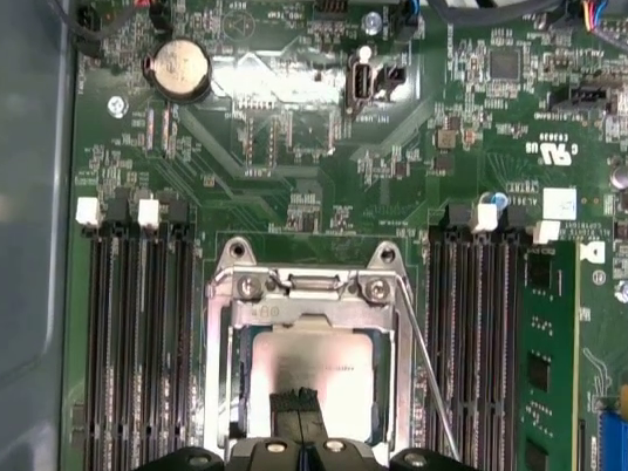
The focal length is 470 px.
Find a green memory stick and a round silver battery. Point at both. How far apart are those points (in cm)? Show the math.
Green memory stick: at (546, 360), depth ≈ 15.3 cm
Round silver battery: at (183, 68), depth ≈ 16.8 cm
Offset across the image ≈ 16.0 cm
Depth offset = 16.8 - 15.3 = 1.5 cm
Straight-line distance = √(offset across the image² + depth offset²) = √(16.0² + 1.5²) = 16.1 cm
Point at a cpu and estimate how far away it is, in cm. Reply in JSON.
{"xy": [323, 360], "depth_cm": 16.4}
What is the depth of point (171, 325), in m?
0.169
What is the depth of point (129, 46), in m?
0.174
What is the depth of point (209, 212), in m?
0.173
